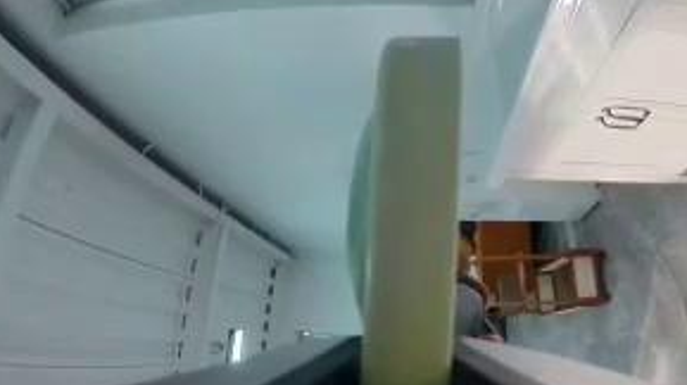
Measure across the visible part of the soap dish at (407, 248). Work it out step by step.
Real span ≈ 2.6 cm
Opposite edges: (360, 262), (456, 264)
Span in the image = √((456 - 360)² + (264 - 262)²) = 96 px
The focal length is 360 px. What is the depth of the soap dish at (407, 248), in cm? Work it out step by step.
Distance from the camera = focal length × real span / span in the image = 360 × 2.6 / 96 = 9.8 cm
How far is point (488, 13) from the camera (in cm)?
104.0
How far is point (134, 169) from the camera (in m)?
1.90
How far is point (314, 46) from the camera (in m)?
1.26
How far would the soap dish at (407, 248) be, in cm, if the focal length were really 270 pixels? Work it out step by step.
Distance from the camera = focal length × real span / span in the image = 270 × 2.6 / 96 = 7.3 cm
